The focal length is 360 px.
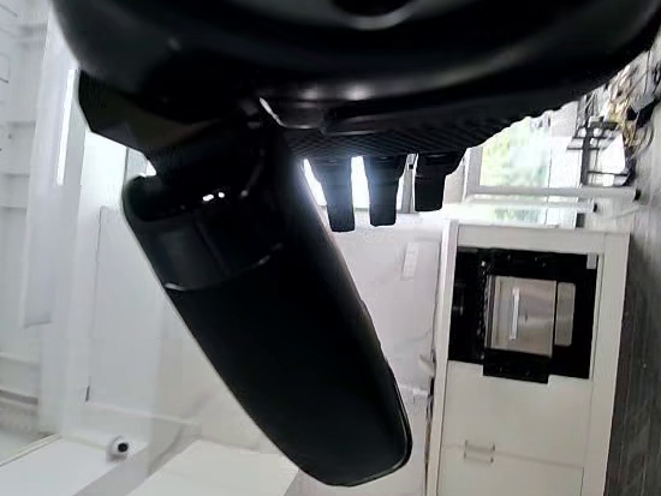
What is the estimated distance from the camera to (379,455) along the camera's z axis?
0.09 metres

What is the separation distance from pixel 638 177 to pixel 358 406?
1953 millimetres

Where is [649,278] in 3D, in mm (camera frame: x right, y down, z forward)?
(1241, 117, 1388)

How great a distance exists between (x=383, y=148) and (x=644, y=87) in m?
1.99

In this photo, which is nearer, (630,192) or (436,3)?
(436,3)

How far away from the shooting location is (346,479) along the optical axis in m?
0.10

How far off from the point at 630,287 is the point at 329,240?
1909 millimetres

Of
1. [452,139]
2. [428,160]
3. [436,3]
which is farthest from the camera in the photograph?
[428,160]

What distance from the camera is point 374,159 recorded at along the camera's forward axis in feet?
0.45

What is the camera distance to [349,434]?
8.4 centimetres

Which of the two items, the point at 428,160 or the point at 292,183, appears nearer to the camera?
the point at 292,183

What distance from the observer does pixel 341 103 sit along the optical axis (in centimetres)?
5.6

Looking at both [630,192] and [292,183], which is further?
[630,192]

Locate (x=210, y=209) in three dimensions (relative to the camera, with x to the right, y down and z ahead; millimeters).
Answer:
(-19, -6, 57)

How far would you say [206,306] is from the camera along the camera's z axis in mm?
66

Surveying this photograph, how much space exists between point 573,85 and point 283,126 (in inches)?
1.79

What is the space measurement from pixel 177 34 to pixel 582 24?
0.05 m

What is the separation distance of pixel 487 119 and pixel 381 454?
81 millimetres

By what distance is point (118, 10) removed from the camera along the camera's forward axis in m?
0.04

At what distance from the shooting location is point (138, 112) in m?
0.06

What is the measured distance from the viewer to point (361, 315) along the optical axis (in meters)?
0.08

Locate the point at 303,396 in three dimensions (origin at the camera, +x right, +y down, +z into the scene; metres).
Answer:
(-0.006, 0.031, 0.075)

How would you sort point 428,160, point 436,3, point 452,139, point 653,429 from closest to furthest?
point 436,3, point 452,139, point 428,160, point 653,429
